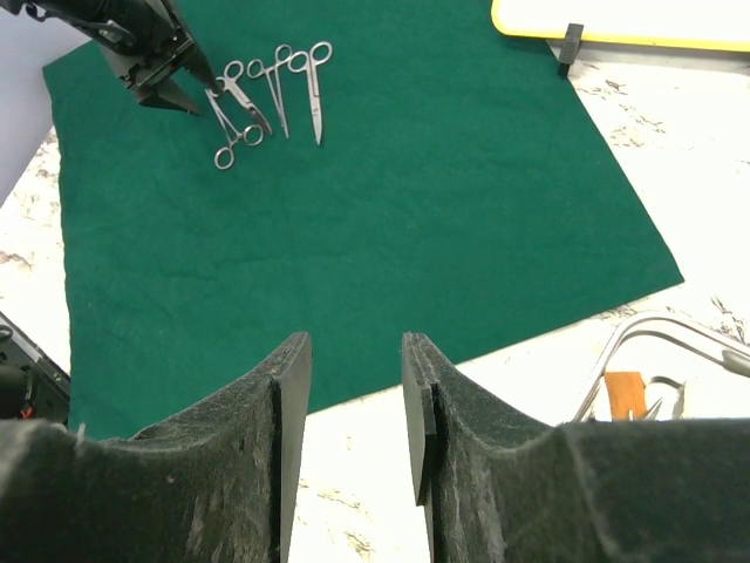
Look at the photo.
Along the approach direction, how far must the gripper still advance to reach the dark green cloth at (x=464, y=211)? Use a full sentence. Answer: Ignoring sideways offset, the dark green cloth at (x=464, y=211) is ahead of the fingertips along the tool axis by 226 millimetres.
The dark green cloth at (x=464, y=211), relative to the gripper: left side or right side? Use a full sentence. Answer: Horizontally, the dark green cloth at (x=464, y=211) is offset from the gripper to the right.
